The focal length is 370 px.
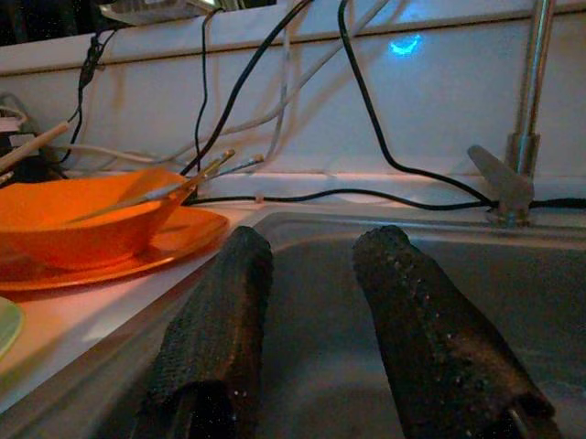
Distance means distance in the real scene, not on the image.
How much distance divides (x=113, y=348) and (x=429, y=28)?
39.6 centimetres

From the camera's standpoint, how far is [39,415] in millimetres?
166

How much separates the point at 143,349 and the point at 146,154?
391 mm

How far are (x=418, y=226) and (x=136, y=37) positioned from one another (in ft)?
1.397

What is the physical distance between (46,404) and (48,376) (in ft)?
0.076

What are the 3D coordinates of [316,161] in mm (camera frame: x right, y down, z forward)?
(31, -70, 462)

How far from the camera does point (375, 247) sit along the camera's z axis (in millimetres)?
92

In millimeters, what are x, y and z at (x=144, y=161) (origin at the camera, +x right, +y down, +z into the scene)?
(-215, -82, 539)

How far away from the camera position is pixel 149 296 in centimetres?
27.0

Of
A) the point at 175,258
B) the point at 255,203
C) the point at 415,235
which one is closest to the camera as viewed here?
the point at 175,258

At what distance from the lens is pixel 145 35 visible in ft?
1.563

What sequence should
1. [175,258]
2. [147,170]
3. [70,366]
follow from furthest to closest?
[147,170] → [175,258] → [70,366]

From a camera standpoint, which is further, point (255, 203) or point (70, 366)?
point (255, 203)

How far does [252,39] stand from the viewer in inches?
16.86

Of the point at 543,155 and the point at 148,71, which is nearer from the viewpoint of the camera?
the point at 543,155

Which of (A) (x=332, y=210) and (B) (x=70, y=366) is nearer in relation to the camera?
(B) (x=70, y=366)

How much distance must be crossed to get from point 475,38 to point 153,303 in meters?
0.378

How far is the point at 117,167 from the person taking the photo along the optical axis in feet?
1.864

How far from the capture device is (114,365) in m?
0.198

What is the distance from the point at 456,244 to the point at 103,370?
29.6cm

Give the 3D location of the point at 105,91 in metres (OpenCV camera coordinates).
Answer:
(-0.274, -0.185, 0.542)

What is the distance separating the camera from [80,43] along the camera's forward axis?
0.517 metres

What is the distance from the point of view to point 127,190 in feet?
1.320
